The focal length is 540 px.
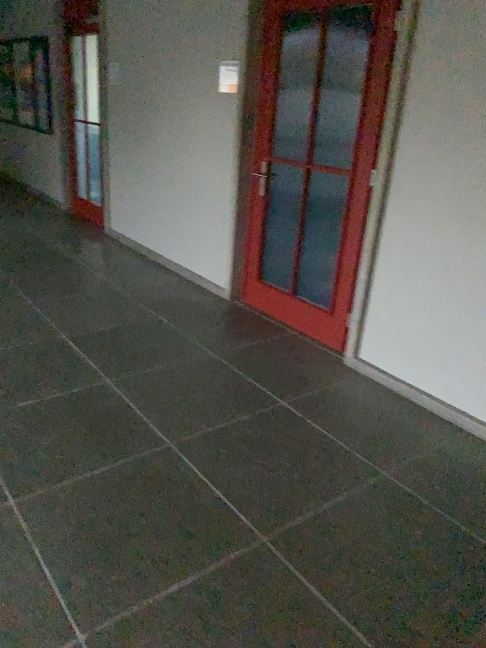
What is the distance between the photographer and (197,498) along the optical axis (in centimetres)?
213

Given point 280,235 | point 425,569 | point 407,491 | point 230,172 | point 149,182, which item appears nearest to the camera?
point 425,569

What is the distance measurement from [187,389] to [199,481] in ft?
2.42

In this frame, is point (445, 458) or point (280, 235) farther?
point (280, 235)

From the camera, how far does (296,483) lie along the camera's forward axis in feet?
7.36

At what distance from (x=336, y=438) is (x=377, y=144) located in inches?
61.6

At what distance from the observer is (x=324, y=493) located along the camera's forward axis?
2193 millimetres

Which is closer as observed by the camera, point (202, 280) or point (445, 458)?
point (445, 458)

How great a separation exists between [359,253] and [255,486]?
4.89 ft

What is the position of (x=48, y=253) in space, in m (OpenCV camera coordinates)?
(-1.79, -0.59, 4.97)

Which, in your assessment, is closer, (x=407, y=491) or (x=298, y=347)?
(x=407, y=491)

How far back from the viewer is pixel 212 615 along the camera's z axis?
5.40 feet

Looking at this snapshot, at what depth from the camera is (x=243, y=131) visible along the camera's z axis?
3.86m

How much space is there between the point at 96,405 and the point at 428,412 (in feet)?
5.63

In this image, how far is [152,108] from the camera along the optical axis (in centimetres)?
472

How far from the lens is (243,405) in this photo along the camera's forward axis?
9.17 feet

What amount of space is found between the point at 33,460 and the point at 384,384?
190cm

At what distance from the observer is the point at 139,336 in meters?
3.46

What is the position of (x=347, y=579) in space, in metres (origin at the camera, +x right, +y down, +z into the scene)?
(0.35, 0.88, 1.79)

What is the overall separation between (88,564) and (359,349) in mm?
2001

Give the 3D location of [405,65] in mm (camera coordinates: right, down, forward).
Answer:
(827, -1274, 2727)

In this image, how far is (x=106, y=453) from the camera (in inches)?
92.2

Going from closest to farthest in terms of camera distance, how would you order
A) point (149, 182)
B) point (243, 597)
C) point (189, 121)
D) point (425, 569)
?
point (243, 597)
point (425, 569)
point (189, 121)
point (149, 182)
